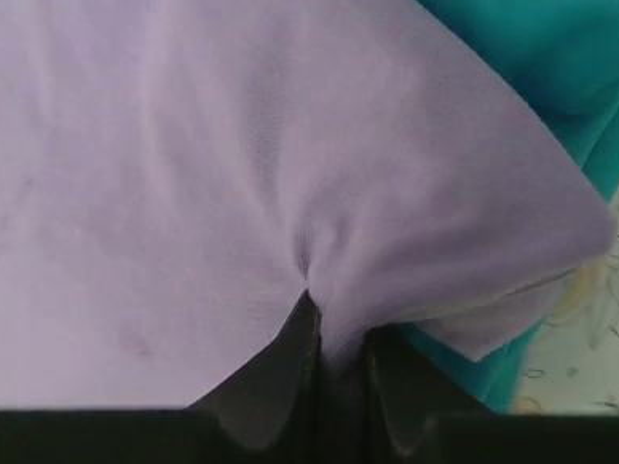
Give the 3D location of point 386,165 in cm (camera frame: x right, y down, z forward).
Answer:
(1.7, -1.5, 13.9)

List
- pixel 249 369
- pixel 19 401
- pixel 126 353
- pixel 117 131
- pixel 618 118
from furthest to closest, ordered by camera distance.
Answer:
pixel 19 401 → pixel 126 353 → pixel 117 131 → pixel 618 118 → pixel 249 369

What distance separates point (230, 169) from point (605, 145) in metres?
0.10

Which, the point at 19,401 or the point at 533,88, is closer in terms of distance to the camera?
the point at 533,88

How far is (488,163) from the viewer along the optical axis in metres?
0.13

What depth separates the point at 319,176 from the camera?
15.1 centimetres

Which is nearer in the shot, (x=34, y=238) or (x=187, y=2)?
(x=187, y=2)

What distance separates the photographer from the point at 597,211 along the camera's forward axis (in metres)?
0.13

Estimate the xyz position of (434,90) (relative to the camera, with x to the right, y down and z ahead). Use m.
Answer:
(0.028, -0.032, 0.138)

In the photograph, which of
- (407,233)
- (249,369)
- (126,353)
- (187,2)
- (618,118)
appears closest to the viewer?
(249,369)

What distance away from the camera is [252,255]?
7.14 inches

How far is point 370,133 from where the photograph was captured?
0.471 ft

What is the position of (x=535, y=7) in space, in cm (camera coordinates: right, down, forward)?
(5.2, -5.2, 14.0)

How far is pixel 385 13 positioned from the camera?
0.471 ft

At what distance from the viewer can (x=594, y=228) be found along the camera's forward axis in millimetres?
128

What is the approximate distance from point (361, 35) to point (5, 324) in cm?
18.2

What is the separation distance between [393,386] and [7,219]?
0.19 meters

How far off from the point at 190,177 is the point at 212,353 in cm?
5.8

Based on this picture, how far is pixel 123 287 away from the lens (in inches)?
8.42

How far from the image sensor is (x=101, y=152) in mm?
206

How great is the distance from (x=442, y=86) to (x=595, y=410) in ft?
0.35

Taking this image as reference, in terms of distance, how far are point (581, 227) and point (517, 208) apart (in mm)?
14

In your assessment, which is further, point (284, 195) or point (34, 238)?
point (34, 238)
